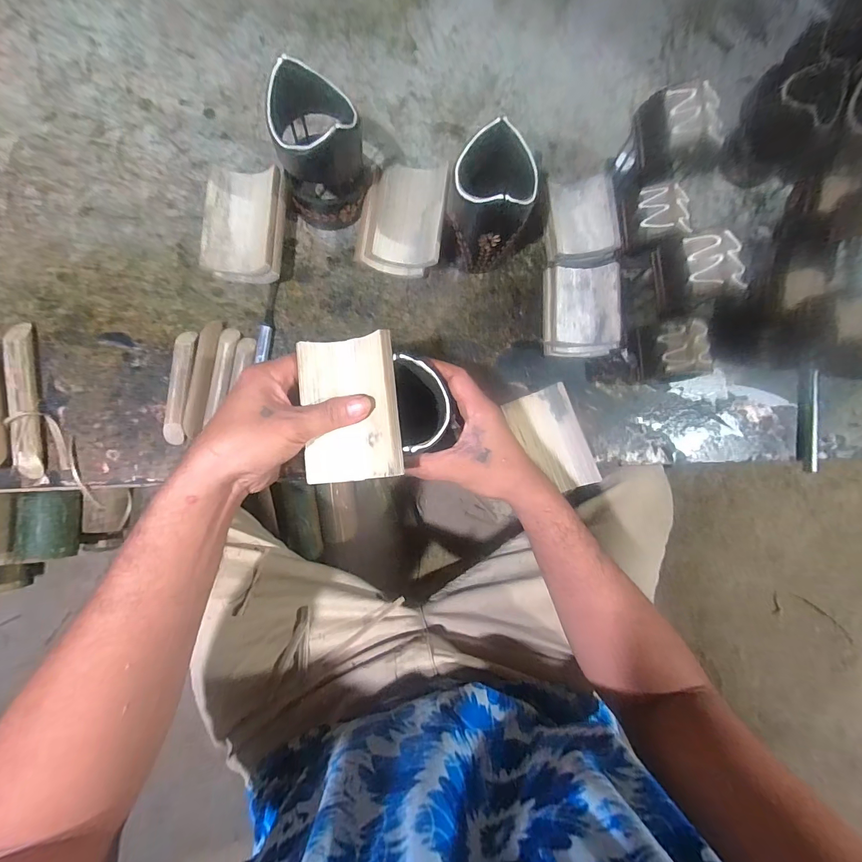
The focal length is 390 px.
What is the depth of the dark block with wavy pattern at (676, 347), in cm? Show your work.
Endpoints: (633, 358), (711, 343)
Physical size: about 8.7 cm
Size in the image = sqrt((711 - 633)^2 + (358 - 343)^2) = 79 px
Distance = focal length * physical size / size in the image = 390 * 8.7 / 79 = 42.9 cm
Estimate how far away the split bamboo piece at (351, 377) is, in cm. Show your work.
Endpoints: (341, 341), (355, 481)
Physical size: about 11.2 cm
Size in the image = sqrt((355 - 341)^2 + (481 - 341)^2) = 141 px
Distance = focal length * physical size / size in the image = 390 * 11.2 / 141 = 31.0 cm
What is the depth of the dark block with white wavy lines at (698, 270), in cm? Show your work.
Endpoints: (653, 282), (745, 266)
Physical size: about 9.0 cm
Size in the image = sqrt((745 - 653)^2 + (282 - 266)^2) = 93 px
Distance = focal length * physical size / size in the image = 390 * 9.0 / 93 = 37.7 cm
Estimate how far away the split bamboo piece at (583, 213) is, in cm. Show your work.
Endpoints: (591, 176), (591, 264)
Physical size: about 10.1 cm
Size in the image = 264 - 176 = 88 px
Distance = focal length * physical size / size in the image = 390 * 10.1 / 88 = 44.8 cm
